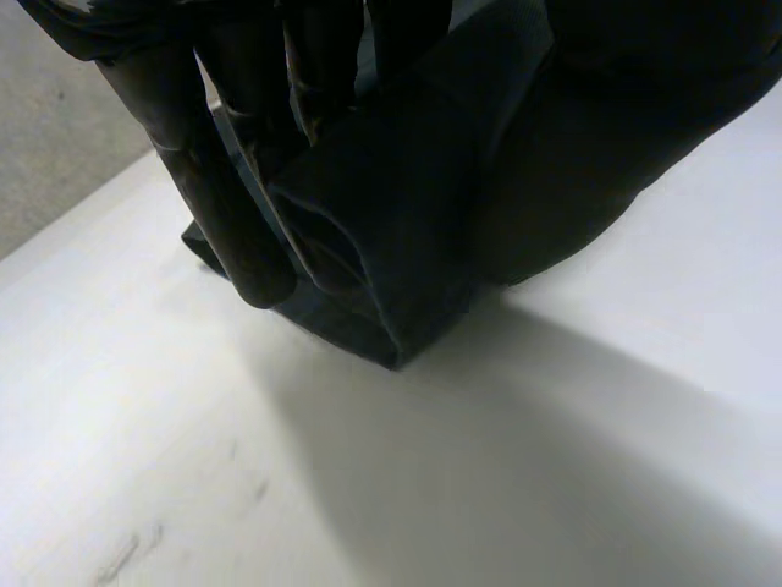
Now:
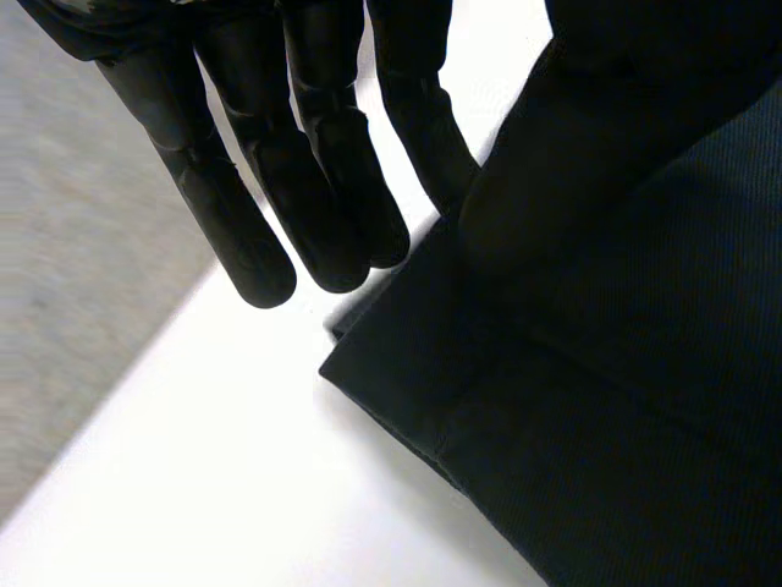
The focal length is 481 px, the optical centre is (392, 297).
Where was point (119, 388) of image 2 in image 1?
[109, 182]
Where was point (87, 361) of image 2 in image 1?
[89, 154]
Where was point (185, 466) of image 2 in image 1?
[151, 211]
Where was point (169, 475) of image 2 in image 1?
[139, 216]
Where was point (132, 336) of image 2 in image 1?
[127, 147]
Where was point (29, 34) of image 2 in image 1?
out of view
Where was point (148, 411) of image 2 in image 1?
[131, 191]
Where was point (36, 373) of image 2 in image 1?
[48, 150]
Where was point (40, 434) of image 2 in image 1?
[43, 198]
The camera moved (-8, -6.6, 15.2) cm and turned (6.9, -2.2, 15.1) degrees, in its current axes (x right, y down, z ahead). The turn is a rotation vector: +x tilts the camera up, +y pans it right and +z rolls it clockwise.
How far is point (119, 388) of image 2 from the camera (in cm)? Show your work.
Match in image 1: (109, 182)
Lens distortion: small
With the camera's turn undone = (109, 182) rotated by (-6.9, 2.2, -15.1) degrees = (124, 315)
Shift in y = 315 - 388 = -73 px
Pixels from centre = 315 - 297 = 18 px
Depth = (focal length × move down - pixels from centre × move ahead) / shift = (481 × (-6.6) - 18 × 15.2) / (-73) = (-3174.6 - 273.6) / (-73) = -3448.2 / (-73) = 47.2 cm
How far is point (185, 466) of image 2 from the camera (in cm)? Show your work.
Match in image 1: (151, 211)
Lens distortion: small
With the camera's turn undone = (151, 211) rotated by (-6.9, 2.2, -15.1) degrees = (169, 332)
Shift in y = 332 - 466 = -134 px
Pixels from centre = 332 - 297 = 35 px
Depth = (focal length × move down - pixels from centre × move ahead) / shift = (481 × (-6.6) - 35 × 15.2) / (-134) = (-3174.6 - 532) / (-134) = -3706.6 / (-134) = 27.7 cm
